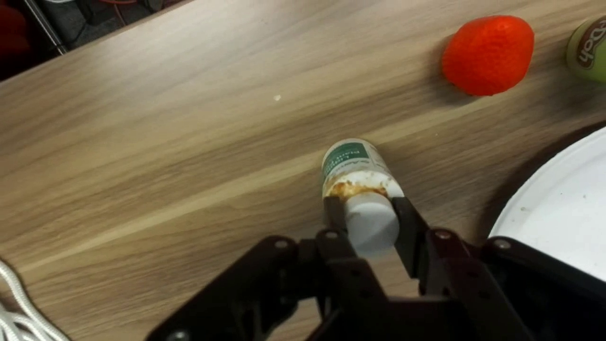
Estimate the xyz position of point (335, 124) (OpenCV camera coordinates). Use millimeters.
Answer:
(21, -32, 236)

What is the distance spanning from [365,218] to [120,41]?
0.191m

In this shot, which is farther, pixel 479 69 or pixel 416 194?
pixel 416 194

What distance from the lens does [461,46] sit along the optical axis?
18.8 centimetres

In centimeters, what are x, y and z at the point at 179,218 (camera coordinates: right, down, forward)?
(-9.4, 3.4, 26.1)

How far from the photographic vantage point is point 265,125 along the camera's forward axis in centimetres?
23.7

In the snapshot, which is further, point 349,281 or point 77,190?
point 77,190

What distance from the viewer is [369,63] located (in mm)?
223

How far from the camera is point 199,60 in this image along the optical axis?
224mm

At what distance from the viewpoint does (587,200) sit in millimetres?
248

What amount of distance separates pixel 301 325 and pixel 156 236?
0.138m

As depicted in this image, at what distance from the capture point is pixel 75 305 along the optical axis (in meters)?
0.288

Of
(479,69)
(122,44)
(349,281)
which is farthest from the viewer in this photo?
(122,44)

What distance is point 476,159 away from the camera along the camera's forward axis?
0.241 metres

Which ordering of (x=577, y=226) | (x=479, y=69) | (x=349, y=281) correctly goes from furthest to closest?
1. (x=577, y=226)
2. (x=479, y=69)
3. (x=349, y=281)

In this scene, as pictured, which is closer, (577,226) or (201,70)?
(201,70)

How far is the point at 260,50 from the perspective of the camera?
0.222 metres

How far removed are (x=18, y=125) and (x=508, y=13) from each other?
0.329m

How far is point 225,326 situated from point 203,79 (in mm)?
180

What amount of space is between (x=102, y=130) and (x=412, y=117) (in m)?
0.212

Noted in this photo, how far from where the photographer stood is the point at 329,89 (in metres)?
0.228

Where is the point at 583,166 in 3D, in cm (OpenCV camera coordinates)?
(19.1, -0.4, 23.8)

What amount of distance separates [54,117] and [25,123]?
0.071ft
